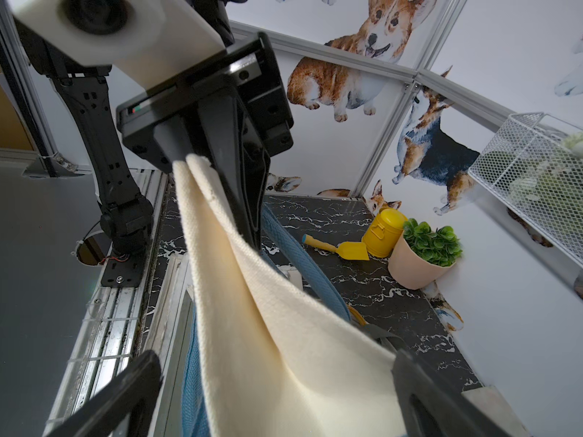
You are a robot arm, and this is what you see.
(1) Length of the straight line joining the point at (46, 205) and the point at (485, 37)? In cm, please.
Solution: 114.0
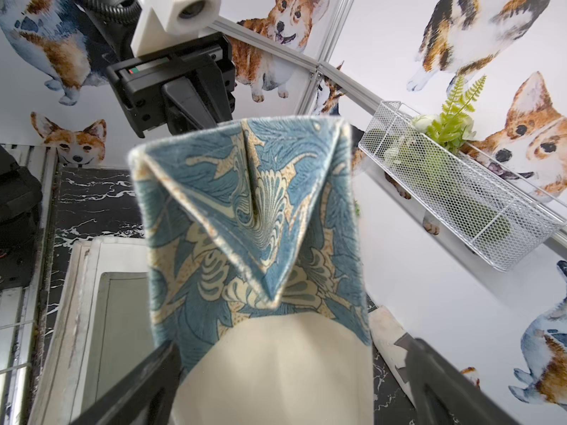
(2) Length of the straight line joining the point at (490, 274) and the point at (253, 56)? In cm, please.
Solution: 81.9
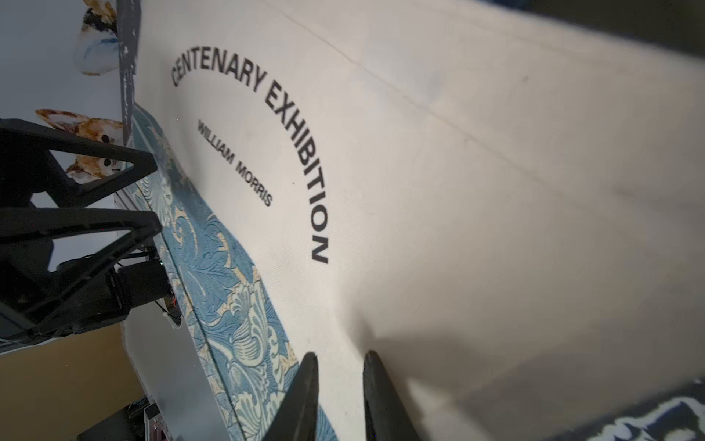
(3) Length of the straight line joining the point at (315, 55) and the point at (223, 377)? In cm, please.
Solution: 22.1
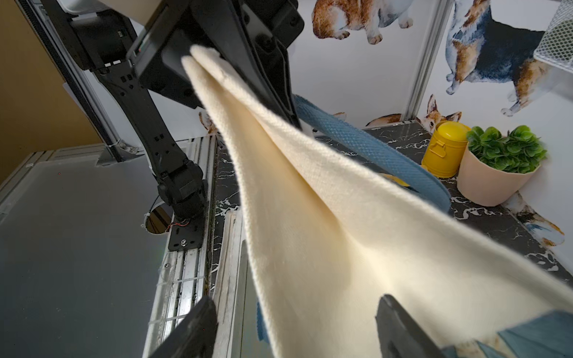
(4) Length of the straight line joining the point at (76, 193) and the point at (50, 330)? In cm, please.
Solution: 36.0
